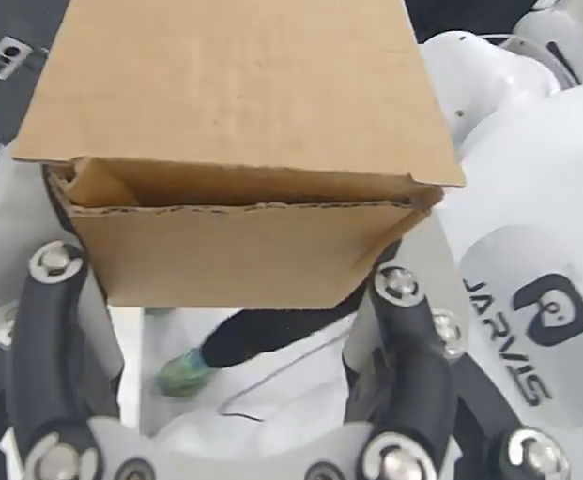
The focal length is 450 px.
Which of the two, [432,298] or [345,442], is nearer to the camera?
[345,442]

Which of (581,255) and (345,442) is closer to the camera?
(345,442)

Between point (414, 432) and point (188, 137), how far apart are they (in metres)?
0.059

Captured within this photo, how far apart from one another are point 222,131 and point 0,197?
47mm

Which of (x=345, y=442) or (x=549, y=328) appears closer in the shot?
(x=345, y=442)

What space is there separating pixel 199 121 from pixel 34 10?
121.9cm

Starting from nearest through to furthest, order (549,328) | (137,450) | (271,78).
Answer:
1. (137,450)
2. (271,78)
3. (549,328)

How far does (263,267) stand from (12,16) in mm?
1237

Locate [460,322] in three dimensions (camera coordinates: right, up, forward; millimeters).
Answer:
(33, -16, 97)

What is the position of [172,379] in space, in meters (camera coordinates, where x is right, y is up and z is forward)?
(-0.383, -0.447, 1.480)

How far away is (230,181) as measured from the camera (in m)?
0.081

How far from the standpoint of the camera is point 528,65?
40.4 centimetres

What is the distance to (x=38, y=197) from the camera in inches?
3.30

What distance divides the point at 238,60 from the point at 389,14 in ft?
0.131

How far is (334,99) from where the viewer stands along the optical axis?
87mm

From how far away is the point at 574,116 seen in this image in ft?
0.996

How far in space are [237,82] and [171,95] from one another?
0.013 metres

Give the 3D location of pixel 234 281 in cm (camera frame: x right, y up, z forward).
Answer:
(-1.5, -1.1, 12.2)

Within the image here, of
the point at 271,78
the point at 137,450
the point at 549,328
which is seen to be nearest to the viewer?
the point at 137,450

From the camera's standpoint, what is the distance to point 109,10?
86 millimetres

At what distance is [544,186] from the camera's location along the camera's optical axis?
0.280 meters

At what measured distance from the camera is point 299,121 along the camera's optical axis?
0.083 meters

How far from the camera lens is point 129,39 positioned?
0.084 meters
